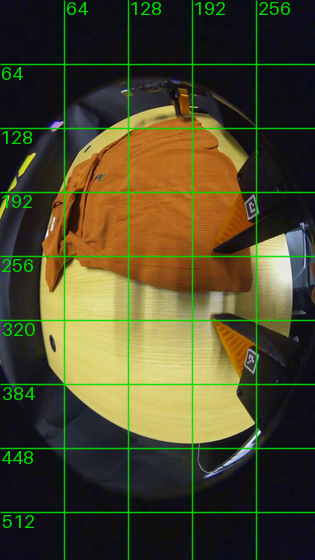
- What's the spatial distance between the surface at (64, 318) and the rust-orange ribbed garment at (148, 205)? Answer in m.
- 0.293m
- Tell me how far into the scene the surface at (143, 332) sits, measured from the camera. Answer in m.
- 0.168m
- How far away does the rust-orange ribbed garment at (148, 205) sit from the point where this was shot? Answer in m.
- 0.170m
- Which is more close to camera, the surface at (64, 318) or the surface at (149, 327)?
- the surface at (149, 327)
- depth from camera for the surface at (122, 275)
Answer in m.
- 0.185m
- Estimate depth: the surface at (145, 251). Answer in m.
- 0.167m
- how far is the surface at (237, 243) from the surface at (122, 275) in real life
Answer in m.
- 0.162m
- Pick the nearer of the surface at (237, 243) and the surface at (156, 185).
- the surface at (237, 243)
